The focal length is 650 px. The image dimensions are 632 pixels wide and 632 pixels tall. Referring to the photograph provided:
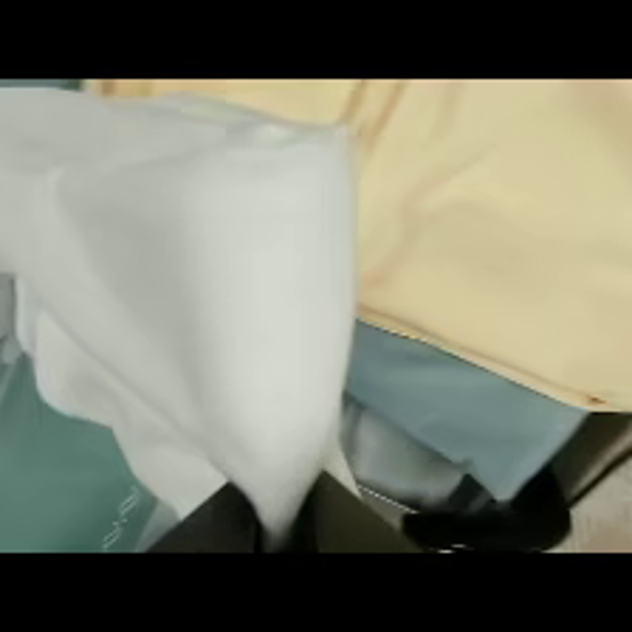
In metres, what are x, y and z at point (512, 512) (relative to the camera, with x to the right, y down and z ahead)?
(0.171, 0.116, 0.466)

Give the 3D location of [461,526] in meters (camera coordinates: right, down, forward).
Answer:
(0.136, 0.128, 0.472)

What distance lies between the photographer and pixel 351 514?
0.494ft

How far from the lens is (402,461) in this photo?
459 millimetres

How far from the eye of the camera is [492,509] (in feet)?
1.53

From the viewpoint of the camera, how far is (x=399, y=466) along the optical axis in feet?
1.51

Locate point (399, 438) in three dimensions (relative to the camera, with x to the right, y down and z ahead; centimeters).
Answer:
(8.8, 6.2, 45.4)

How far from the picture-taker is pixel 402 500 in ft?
1.54

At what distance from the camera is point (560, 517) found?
465 mm

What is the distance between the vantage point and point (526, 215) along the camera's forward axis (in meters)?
0.37

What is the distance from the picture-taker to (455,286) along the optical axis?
0.38 metres

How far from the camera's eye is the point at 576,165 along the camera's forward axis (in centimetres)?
36.4

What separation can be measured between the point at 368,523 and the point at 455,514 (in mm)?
352
